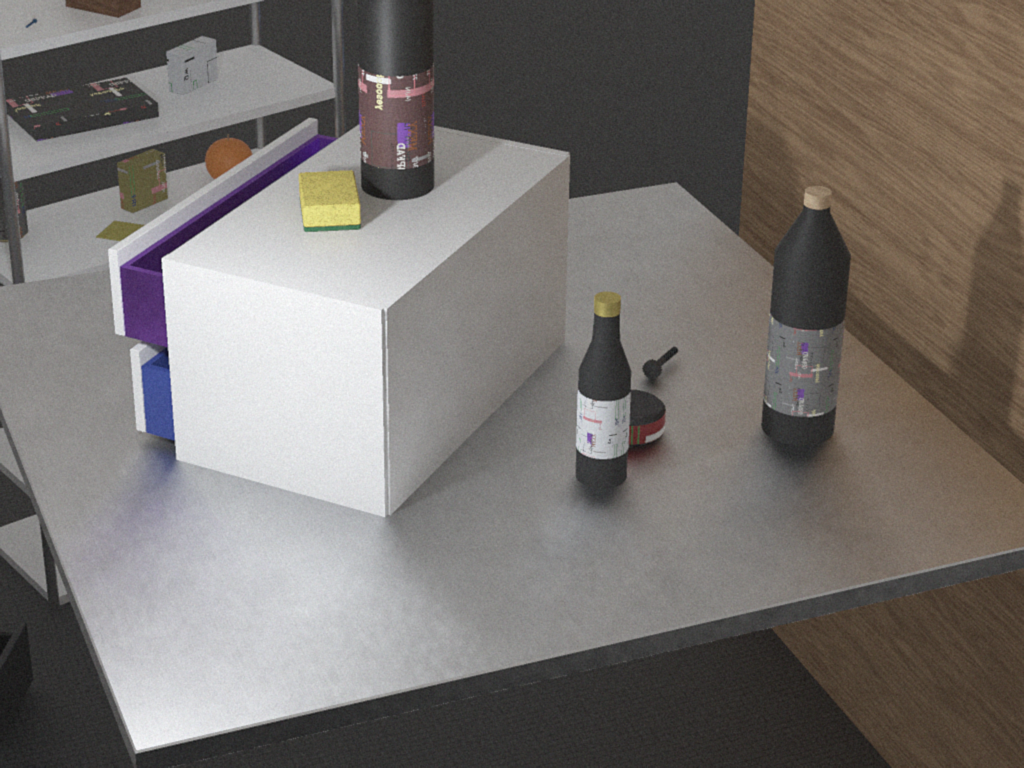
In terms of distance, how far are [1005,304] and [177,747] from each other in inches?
47.61

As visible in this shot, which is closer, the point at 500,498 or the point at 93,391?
the point at 500,498

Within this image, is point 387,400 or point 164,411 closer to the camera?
point 387,400

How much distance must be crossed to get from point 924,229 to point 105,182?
265.6cm

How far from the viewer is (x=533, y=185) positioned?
8.523 ft

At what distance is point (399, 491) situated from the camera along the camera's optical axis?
2.441 meters

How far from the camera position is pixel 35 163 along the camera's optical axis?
3.186 meters

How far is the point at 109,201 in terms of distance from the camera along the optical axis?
3.527 metres

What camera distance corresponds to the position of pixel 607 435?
2.454m

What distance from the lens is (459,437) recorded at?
2.562m

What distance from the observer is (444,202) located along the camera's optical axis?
100.43 inches

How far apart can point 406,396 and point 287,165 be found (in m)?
0.486

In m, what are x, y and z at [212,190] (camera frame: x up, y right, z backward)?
(0.234, -0.362, -2.615)

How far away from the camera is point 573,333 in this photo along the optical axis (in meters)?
2.825

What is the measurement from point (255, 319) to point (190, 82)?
1.151 m

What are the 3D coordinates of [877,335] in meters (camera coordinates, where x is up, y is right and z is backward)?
(0.068, 0.509, -3.011)

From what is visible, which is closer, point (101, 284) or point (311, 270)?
point (311, 270)
